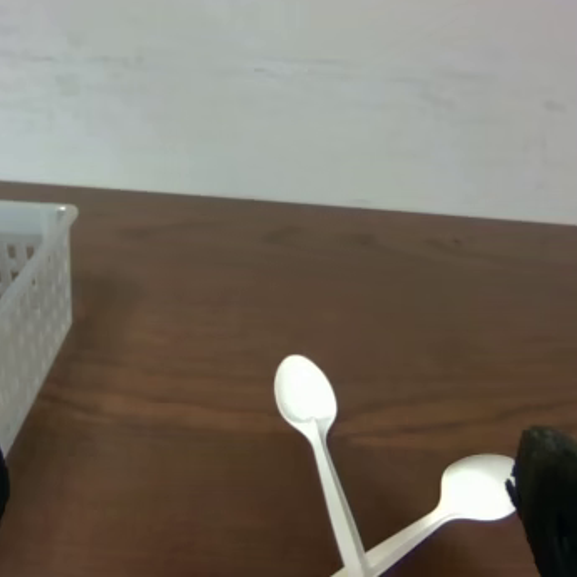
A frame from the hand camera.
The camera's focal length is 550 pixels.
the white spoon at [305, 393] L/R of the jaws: Right.
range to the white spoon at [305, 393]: 35.3 centimetres.
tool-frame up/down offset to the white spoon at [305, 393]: Down: 14.7 centimetres.
